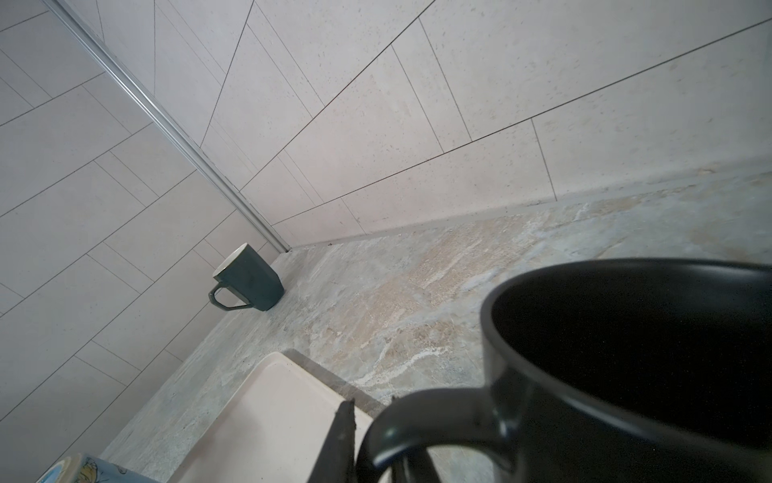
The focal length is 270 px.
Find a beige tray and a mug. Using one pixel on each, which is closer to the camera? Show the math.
Beige tray: pixel (261, 443), depth ≈ 27.3 cm
Mug: pixel (242, 274), depth ≈ 48.5 cm
Depths: 27.3 < 48.5
Closer to the camera: beige tray
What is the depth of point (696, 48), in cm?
17.8
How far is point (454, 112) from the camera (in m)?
0.291
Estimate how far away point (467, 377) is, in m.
0.193
